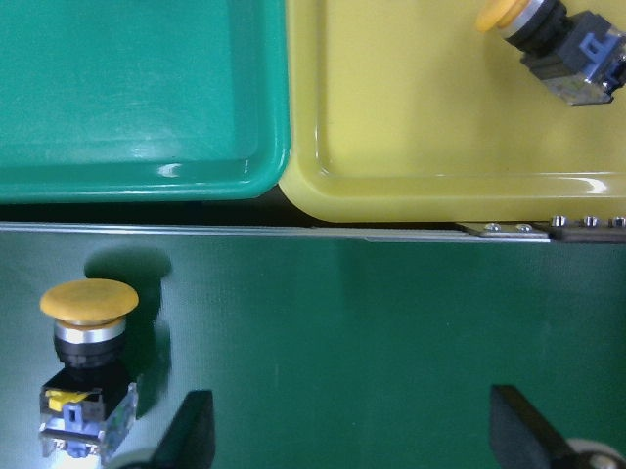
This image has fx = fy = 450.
Let me know the depth of pixel (511, 440). Measure in centimetres. Number only.
12.8

Compared to pixel (540, 273), how much farther from the lens is pixel (310, 217), in centimetres? Number only.
5.4

So how far away from us is pixel (207, 252) in this picture, in centimetres? Number only.
21.0

Distance between pixel (310, 217) and pixel (511, 440) please
Measure in centimetres. Number only.
16.0

What is the distance between the camera and pixel (564, 234), in centimetres? Number only.
20.5

camera to pixel (174, 32) distance pls
Measure in centimetres. Number only.
25.7

how far between pixel (207, 252) and pixel (564, 234)
Measure in centimetres. Number only.
16.3

What's the range from the camera to pixel (542, 116), in centimetres? Number only.
26.4

